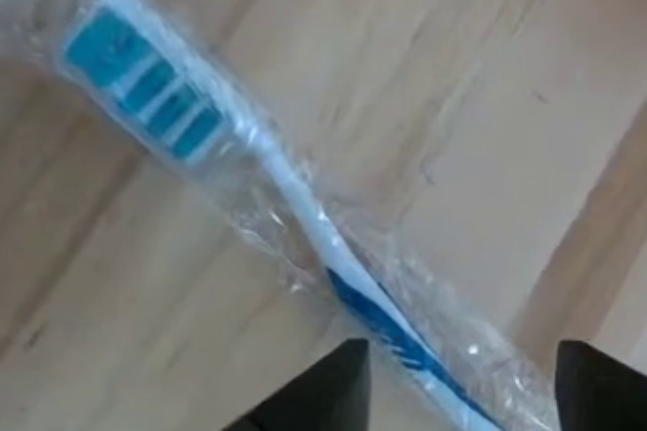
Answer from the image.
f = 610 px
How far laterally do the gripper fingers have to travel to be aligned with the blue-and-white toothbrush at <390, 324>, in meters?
0.015 m left
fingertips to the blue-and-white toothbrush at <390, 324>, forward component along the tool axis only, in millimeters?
35 mm
